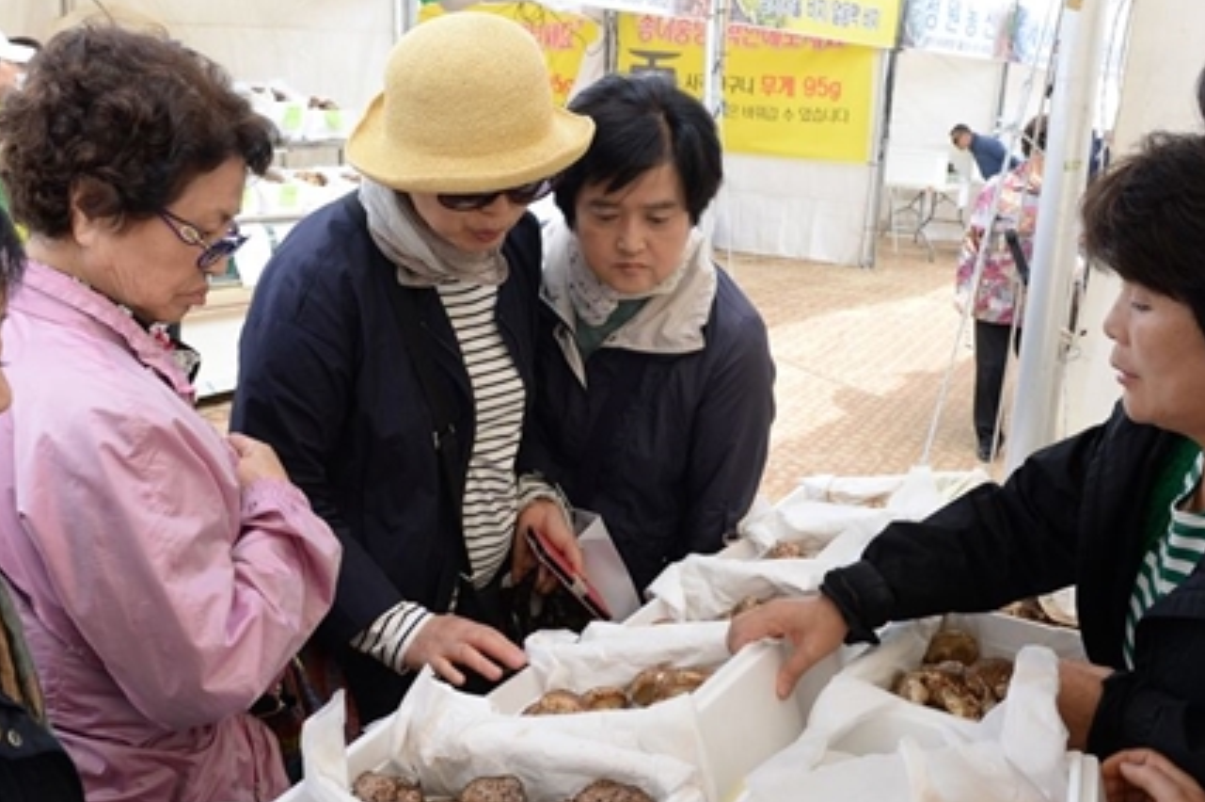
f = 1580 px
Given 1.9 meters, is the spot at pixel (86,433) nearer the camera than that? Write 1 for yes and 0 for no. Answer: 1
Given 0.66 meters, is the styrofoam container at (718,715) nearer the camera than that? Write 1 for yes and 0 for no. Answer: 0
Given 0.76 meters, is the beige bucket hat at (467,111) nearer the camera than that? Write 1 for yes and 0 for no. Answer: 0
